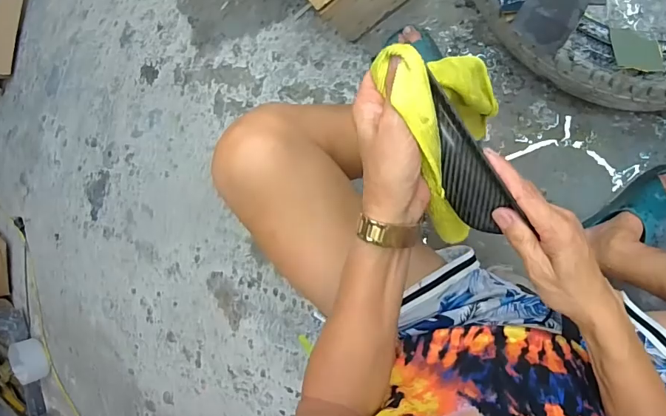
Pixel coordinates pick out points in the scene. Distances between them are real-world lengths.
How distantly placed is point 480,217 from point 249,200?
21.2 cm

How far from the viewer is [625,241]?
1.880 ft

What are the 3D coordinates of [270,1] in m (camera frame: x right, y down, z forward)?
(-0.150, -0.444, 0.918)

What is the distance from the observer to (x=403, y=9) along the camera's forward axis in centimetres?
81.3

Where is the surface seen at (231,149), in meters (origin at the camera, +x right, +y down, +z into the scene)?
(-0.098, -0.054, 0.426)

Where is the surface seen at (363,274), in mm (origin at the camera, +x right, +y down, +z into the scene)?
(24, 53, 363)

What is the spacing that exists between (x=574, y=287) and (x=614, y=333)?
0.197ft

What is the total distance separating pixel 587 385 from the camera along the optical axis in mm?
374

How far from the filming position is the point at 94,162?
112.8cm

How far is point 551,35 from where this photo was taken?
1.655 ft

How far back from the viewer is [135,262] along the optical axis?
1100 millimetres

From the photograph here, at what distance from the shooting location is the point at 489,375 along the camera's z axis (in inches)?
15.28

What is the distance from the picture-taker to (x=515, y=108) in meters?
0.73

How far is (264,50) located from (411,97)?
27.02 inches

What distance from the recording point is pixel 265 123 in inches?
17.39

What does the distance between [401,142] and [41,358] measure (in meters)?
1.55
